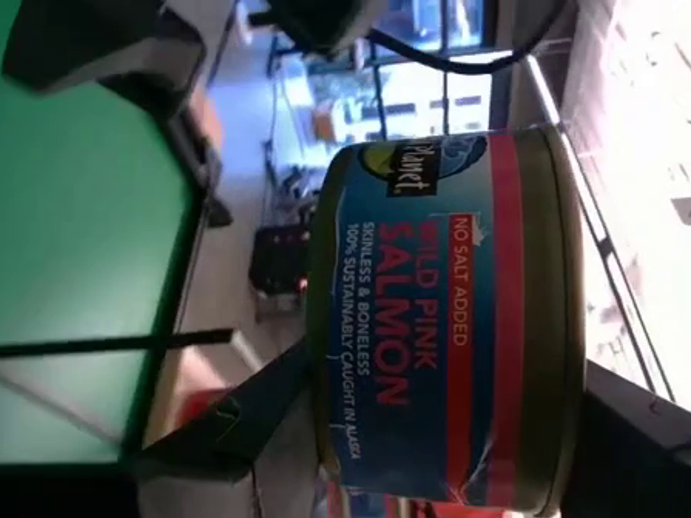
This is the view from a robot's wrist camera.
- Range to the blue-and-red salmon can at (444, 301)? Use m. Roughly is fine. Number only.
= 0.08
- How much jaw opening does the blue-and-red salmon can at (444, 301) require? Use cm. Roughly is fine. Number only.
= 4
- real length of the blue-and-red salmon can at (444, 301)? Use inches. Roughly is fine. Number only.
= 3
